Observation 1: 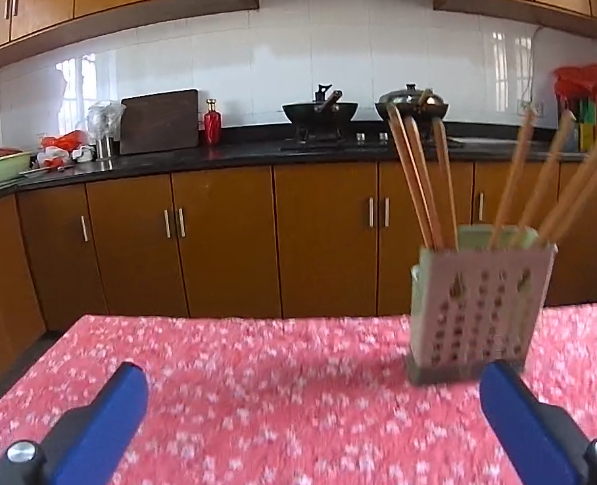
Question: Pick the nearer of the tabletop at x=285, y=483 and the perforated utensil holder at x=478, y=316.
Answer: the tabletop

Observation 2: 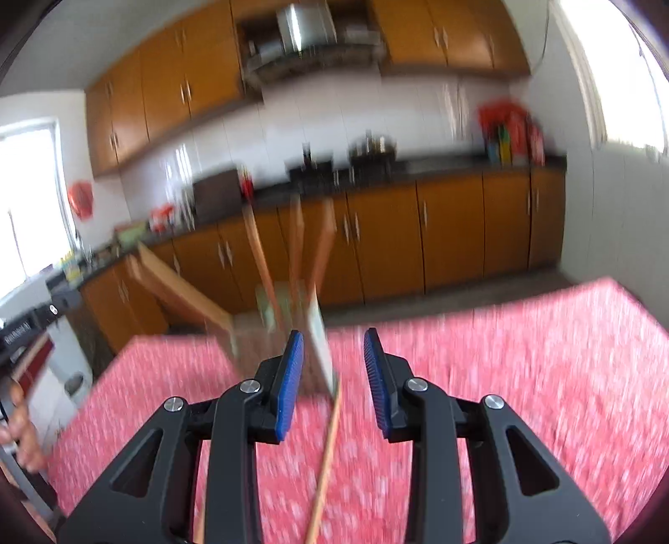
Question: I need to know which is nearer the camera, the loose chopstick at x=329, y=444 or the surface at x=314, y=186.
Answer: the loose chopstick at x=329, y=444

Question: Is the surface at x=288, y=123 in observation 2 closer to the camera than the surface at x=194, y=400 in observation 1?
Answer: no

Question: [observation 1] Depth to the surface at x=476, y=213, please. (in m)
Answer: 1.49 m

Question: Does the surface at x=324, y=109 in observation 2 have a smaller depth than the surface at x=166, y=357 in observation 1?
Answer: no

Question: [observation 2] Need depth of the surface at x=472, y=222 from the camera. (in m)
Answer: 1.34 m

